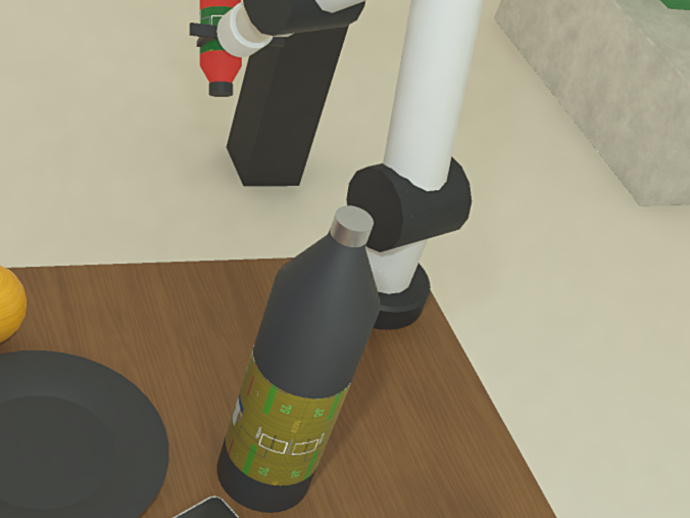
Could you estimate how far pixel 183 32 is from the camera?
281.8 centimetres

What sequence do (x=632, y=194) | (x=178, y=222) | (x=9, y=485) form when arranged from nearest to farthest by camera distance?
(x=9, y=485)
(x=178, y=222)
(x=632, y=194)

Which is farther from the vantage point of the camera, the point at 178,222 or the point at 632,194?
the point at 632,194

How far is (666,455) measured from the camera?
7.058ft

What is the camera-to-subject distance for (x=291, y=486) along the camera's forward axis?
101.8 centimetres

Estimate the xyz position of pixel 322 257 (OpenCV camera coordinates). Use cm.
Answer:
(-1.8, -0.1, 88.4)

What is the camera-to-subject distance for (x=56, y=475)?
1.00 meters

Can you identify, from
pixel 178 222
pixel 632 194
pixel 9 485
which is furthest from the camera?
pixel 632 194

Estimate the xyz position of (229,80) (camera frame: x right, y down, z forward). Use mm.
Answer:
(-142, -219, 1417)

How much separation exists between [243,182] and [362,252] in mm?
1550

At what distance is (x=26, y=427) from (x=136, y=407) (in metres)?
0.10

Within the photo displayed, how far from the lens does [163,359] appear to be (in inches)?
44.96

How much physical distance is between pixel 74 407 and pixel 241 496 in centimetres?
17.7

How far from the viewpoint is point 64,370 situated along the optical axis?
108.1 centimetres

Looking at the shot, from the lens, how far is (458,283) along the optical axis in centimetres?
237.1

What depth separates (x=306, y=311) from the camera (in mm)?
888

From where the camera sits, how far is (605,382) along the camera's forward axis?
7.420 feet

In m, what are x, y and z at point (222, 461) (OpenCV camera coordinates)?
(-0.111, 0.182, 1.039)

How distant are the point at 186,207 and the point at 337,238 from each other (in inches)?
58.23

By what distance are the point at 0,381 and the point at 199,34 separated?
0.50 m

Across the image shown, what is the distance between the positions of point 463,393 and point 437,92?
32.3 cm
